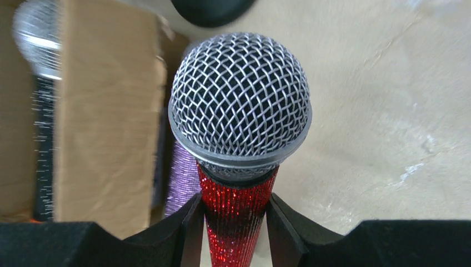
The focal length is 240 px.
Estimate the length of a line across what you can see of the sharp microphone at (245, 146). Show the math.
True size ≈ 3.8 cm
Edges: (198, 161), (309, 127)
Size in the image = √((309 - 198)² + (161 - 127)²) = 116 px
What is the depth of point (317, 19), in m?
0.205
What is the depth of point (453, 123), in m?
0.176
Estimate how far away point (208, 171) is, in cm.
8.7
